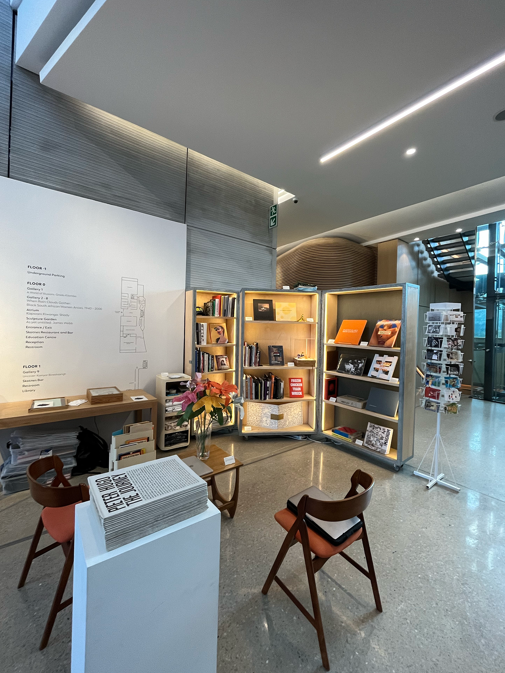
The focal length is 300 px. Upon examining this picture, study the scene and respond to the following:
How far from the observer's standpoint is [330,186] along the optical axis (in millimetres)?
4663

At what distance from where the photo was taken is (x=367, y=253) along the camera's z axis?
28.6ft

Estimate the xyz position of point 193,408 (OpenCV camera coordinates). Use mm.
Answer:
(-427, 520, 2219)

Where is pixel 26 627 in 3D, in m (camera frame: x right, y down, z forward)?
(-1.23, 1.58, 1.67)

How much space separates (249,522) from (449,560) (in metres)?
1.50

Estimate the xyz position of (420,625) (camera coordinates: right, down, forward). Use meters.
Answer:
(0.95, 1.64, 1.76)

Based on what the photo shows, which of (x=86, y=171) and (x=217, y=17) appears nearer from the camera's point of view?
(x=217, y=17)

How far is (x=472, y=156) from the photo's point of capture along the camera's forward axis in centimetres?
373

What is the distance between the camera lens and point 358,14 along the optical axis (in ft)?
6.98

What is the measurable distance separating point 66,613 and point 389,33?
442cm

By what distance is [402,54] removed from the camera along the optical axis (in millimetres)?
2400

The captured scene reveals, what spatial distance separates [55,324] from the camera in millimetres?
3397

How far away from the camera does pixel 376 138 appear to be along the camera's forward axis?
3458 millimetres

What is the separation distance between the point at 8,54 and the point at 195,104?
2.00 m

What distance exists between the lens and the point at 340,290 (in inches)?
170

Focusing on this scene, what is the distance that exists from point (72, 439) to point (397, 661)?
323 cm

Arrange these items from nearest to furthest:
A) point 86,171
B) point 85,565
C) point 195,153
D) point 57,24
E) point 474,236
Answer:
point 85,565, point 57,24, point 86,171, point 195,153, point 474,236

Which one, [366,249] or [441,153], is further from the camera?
[366,249]

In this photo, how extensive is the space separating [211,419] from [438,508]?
236 centimetres

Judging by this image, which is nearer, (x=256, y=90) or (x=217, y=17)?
(x=217, y=17)

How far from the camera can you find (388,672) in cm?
152

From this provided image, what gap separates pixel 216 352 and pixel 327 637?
11.8 feet

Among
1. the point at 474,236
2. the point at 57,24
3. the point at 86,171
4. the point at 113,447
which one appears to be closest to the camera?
the point at 113,447
